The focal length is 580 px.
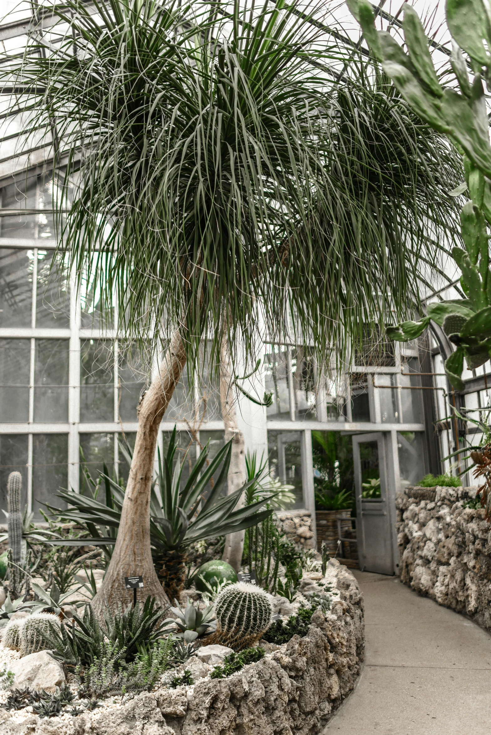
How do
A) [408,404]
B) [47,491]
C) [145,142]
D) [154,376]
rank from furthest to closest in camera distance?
[408,404] > [47,491] > [154,376] > [145,142]

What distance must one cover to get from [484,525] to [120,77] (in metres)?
3.85

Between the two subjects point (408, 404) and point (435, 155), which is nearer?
point (435, 155)

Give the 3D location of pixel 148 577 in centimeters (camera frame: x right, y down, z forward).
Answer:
(-46, 100, 277)

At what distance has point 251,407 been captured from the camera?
5.49m

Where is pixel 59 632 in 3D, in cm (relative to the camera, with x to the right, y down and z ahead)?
(-88, 126, 275)

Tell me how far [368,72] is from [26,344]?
377 centimetres

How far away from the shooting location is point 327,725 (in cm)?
271

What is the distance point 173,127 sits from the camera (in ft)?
6.43

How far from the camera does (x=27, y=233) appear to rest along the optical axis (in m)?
5.52

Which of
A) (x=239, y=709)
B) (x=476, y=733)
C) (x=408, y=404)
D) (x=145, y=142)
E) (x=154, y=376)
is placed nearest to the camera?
(x=145, y=142)

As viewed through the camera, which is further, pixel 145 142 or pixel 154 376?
pixel 154 376

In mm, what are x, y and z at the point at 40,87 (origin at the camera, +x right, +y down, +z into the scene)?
(-783, -1071, 2215)

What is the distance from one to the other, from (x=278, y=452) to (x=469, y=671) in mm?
2710

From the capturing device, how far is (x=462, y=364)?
113 centimetres

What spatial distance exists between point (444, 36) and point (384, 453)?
13.6ft

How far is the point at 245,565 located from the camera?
435 centimetres

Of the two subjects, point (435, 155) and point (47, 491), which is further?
point (47, 491)

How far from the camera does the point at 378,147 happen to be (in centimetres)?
201

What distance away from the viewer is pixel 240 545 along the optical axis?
4.01 meters

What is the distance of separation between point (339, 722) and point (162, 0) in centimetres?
314

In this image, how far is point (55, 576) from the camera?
371cm

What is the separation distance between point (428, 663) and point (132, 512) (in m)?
2.17
